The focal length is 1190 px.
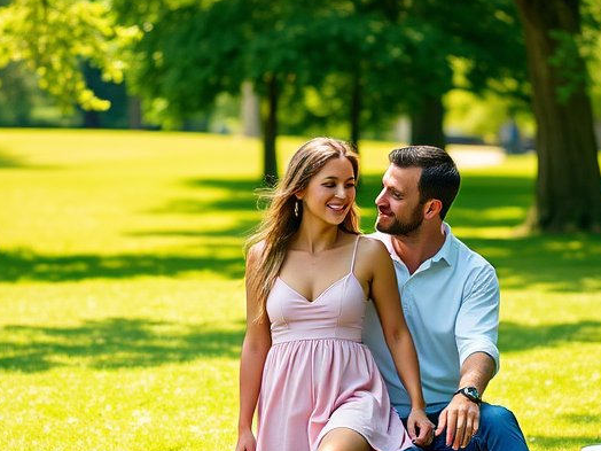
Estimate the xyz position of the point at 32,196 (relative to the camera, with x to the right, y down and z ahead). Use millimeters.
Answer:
(-7555, -800, 33771)

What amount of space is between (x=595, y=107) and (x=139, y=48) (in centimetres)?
2390

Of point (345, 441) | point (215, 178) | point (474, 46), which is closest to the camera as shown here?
point (345, 441)

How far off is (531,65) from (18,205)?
1574 centimetres

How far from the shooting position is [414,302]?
509cm

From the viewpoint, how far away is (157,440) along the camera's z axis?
7.46m

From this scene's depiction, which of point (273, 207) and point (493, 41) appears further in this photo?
point (493, 41)

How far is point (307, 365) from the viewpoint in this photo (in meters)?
4.67

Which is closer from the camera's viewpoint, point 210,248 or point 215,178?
point 210,248

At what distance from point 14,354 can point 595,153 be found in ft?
43.9

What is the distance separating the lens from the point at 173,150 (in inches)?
2254

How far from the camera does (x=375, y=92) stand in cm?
2694

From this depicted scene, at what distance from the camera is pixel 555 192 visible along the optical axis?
21271 mm

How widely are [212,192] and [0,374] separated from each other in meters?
26.9

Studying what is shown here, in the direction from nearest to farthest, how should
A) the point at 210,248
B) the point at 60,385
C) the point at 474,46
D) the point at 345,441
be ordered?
the point at 345,441 → the point at 60,385 → the point at 210,248 → the point at 474,46

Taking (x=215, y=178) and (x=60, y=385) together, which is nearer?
(x=60, y=385)

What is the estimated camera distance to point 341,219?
4704 millimetres

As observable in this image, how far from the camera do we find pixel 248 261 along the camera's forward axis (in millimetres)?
5013

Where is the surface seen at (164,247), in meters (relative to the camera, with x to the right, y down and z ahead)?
(-2.57, 0.42, 22.56)

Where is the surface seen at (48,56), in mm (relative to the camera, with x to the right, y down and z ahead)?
(-4561, -3044, 21839)

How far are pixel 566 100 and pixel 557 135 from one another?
58.3 inches

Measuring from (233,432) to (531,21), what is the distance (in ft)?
44.6

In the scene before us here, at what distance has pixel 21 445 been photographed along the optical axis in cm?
729
